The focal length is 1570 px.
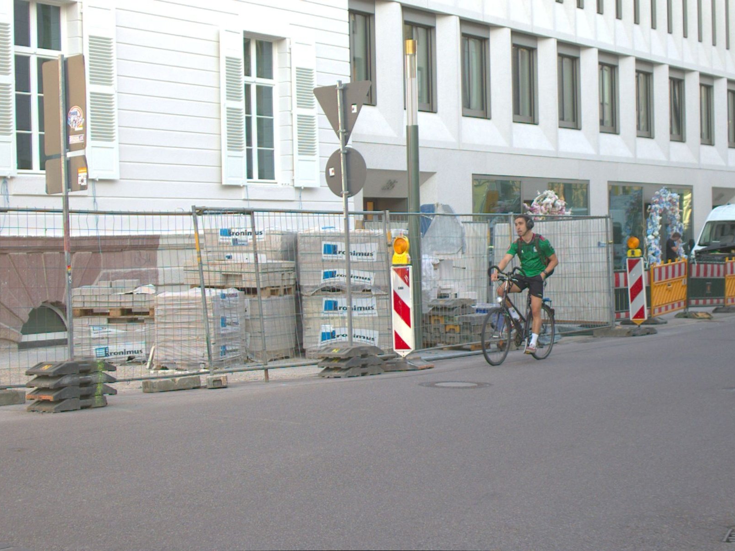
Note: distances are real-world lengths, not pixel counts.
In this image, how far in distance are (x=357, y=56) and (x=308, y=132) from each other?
2344mm

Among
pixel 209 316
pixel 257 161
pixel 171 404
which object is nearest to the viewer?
pixel 171 404

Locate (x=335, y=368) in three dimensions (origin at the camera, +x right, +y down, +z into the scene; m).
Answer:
(-0.40, 1.16, 19.70)

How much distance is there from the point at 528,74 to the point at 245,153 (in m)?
12.5

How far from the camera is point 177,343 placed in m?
19.9

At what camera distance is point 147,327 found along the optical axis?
20.5 m

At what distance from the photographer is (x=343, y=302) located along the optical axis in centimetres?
2133

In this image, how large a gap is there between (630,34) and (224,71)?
19012 mm

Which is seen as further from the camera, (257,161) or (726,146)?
(726,146)

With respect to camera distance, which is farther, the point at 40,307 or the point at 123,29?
the point at 123,29

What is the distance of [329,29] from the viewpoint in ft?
97.1

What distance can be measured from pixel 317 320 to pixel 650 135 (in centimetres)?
2446

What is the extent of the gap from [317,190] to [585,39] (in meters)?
13.8

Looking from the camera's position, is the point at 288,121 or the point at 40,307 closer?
the point at 40,307

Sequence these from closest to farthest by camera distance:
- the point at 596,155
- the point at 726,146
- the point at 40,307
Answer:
the point at 40,307
the point at 596,155
the point at 726,146

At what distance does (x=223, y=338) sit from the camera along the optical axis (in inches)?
679

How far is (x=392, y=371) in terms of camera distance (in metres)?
18.8

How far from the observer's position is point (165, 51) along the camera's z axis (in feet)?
83.7

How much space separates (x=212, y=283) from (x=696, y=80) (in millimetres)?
30182

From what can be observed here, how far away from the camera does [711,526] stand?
9126 millimetres

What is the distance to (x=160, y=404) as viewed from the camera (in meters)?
15.1

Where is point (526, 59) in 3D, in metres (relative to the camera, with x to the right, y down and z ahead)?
(3.80, -5.14, 37.67)

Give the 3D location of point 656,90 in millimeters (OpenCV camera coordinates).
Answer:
(8335, -5293, 45442)
